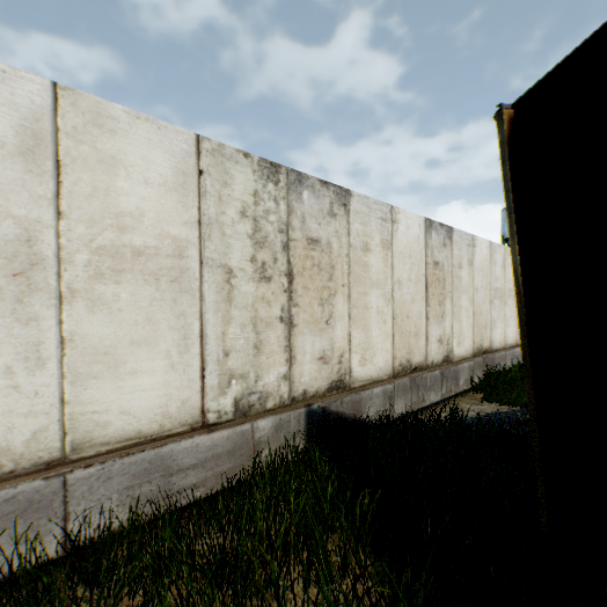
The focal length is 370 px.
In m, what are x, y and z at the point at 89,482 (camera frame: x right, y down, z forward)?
(-1.72, 1.45, 2.90)

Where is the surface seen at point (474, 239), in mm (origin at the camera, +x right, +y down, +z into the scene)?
(4126, -1540, 9111)

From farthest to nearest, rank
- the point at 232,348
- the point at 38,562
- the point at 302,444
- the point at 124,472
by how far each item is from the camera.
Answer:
the point at 302,444 > the point at 232,348 > the point at 124,472 > the point at 38,562

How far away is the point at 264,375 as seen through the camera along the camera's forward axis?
4294mm

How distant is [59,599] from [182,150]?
12.1 ft

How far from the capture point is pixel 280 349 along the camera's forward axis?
449 centimetres

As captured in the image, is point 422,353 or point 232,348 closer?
point 232,348

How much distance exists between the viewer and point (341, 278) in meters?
5.36

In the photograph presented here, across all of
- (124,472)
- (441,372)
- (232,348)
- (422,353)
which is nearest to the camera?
(124,472)

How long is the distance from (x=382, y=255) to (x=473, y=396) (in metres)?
4.59

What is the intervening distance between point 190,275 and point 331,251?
87.7 inches

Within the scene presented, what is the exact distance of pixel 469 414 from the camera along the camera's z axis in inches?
281

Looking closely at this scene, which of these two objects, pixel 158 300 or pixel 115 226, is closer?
pixel 115 226

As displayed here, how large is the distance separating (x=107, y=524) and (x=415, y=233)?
6.28m

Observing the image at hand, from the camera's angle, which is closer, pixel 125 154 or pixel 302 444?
pixel 125 154

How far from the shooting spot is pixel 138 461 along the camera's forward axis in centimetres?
319

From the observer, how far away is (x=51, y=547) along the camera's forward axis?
2700 millimetres

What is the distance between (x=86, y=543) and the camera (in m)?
2.70

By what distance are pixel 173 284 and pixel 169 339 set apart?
0.53 meters

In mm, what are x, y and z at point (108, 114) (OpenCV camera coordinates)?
(-1636, -1584, 3136)

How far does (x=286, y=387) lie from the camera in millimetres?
4542

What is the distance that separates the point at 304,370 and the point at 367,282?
6.20 ft

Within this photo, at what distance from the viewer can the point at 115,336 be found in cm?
312
